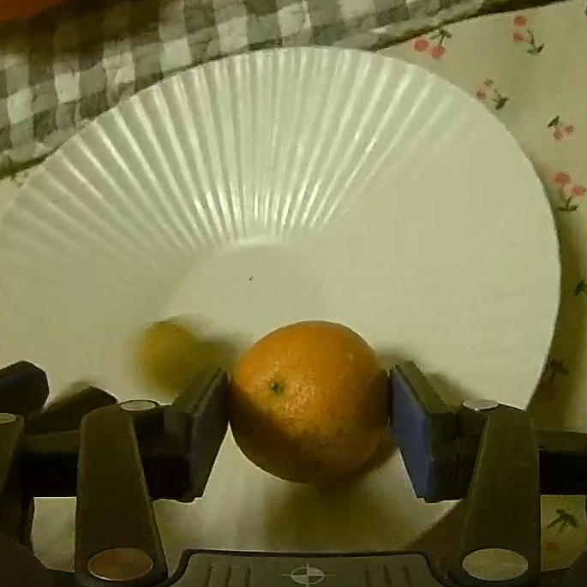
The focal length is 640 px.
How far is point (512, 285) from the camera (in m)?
0.173
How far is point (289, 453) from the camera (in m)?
0.129
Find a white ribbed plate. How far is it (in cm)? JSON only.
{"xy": [254, 194], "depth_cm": 25.0}
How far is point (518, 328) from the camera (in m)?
0.163
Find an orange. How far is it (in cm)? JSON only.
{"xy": [310, 387], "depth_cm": 12.9}
